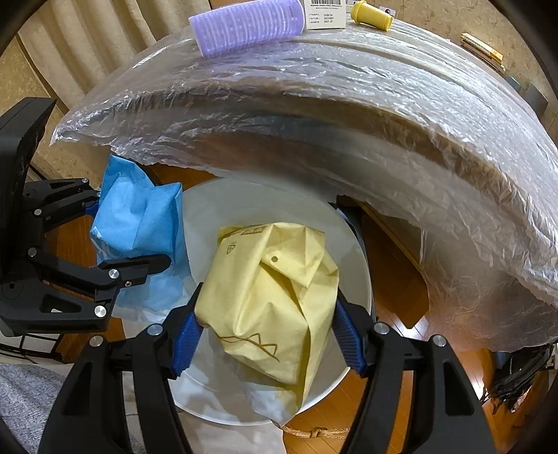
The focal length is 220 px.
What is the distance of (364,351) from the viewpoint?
6.4 cm

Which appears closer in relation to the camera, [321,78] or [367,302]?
[321,78]

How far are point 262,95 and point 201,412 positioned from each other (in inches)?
9.98

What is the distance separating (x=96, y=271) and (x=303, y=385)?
0.129 metres

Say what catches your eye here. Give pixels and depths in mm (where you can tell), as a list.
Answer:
- round white bin (243, 206)
- crumpled yellow bag (275, 300): 87 mm
- yellow cap (371, 15)
- purple ribbed roller (247, 24)

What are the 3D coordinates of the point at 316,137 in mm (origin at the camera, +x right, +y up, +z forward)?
(20, 41, 81)

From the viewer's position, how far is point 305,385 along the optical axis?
0.088m

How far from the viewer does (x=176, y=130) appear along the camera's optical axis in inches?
4.10

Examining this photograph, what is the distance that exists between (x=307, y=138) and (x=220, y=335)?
0.089 m

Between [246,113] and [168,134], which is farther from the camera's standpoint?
[168,134]

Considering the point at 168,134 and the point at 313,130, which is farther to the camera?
the point at 168,134

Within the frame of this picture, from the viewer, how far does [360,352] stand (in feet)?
0.212

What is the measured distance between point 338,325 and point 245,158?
0.093 meters

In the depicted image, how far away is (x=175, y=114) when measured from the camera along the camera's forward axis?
0.098 metres

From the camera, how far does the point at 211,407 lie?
0.162m

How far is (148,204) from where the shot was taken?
0.124m

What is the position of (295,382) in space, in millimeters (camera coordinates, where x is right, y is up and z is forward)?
(14, -73, 89)

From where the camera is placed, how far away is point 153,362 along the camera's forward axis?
0.055m
